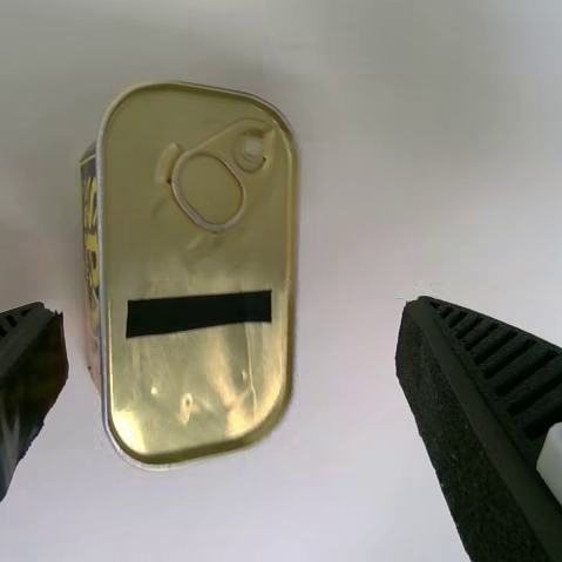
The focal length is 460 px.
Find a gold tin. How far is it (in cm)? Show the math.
Location: (197, 264)
Edges: (188, 83), (188, 460)
Span in the image = 460 - 83 = 377 px
Physical span: about 9.4 cm
Distance = focal length * physical span / span in the image = 460 * 9.4 / 377 = 11.5 cm
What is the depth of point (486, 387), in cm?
8.1
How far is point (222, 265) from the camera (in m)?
0.115
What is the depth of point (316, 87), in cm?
18.2
